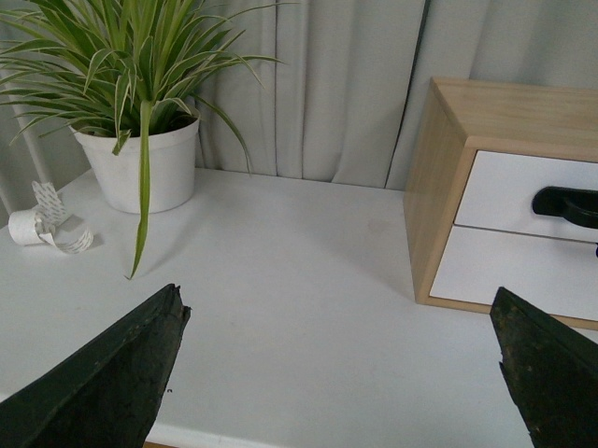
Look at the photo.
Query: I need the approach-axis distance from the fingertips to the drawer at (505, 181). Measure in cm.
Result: 24.1 cm
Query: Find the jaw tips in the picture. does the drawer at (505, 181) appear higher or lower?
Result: Higher
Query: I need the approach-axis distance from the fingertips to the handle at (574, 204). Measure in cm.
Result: 21.2 cm
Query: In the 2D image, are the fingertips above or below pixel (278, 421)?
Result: Above
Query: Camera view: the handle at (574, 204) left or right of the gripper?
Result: Right
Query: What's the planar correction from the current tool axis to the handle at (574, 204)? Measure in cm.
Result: 23.2 cm right; 7.7 cm down
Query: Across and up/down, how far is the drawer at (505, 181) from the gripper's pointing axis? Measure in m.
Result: 0.183 m right; 0.067 m down
